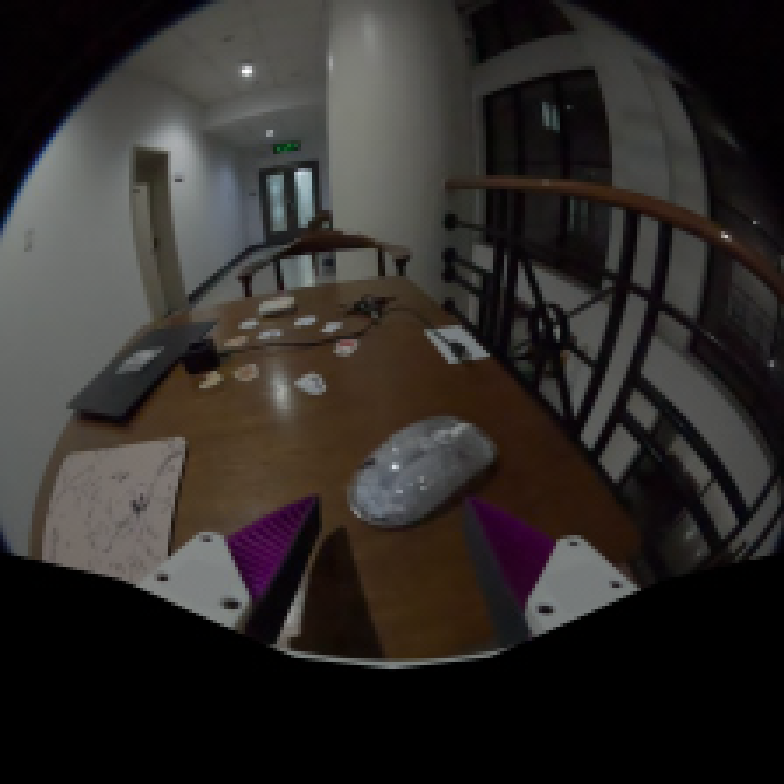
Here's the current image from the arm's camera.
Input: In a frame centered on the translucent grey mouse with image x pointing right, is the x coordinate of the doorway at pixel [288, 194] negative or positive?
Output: negative
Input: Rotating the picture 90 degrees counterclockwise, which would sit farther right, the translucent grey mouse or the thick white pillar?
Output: the translucent grey mouse
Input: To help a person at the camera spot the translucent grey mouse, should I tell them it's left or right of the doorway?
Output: right
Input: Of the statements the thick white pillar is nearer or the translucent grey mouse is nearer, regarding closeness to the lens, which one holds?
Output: the translucent grey mouse is nearer
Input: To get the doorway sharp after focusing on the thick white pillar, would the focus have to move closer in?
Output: no
